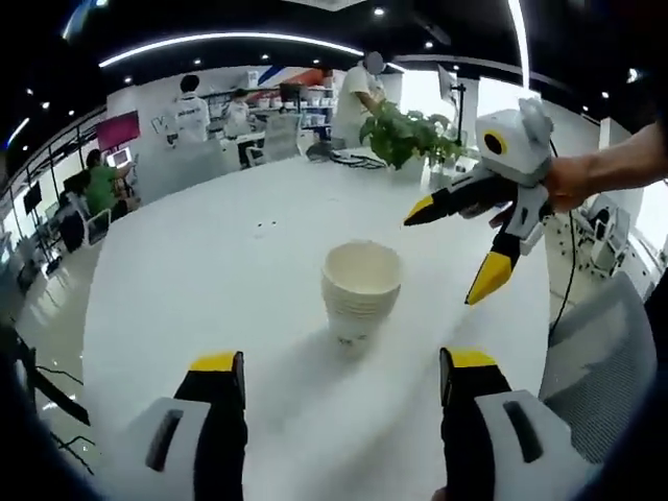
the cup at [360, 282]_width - 6.3 centimetres
